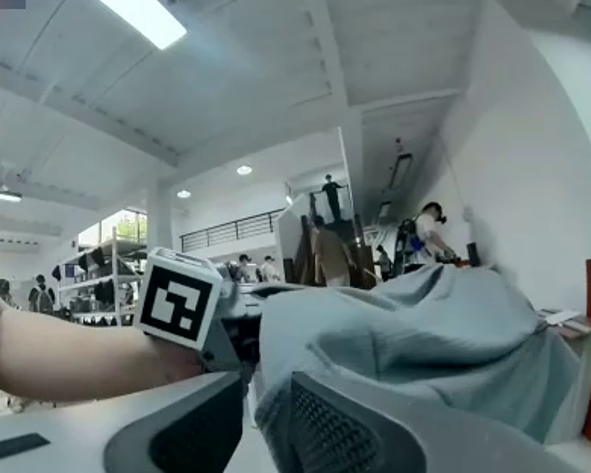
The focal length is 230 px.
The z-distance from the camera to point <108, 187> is 2.83 meters.
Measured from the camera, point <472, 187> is 2.31 meters away.
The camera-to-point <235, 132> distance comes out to 2.47 meters.
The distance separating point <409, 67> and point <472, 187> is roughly 1.43 meters.
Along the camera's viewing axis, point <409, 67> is 1.87 meters out.
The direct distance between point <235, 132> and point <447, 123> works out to 2.57 meters.
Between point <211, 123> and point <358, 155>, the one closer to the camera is point <211, 123>.
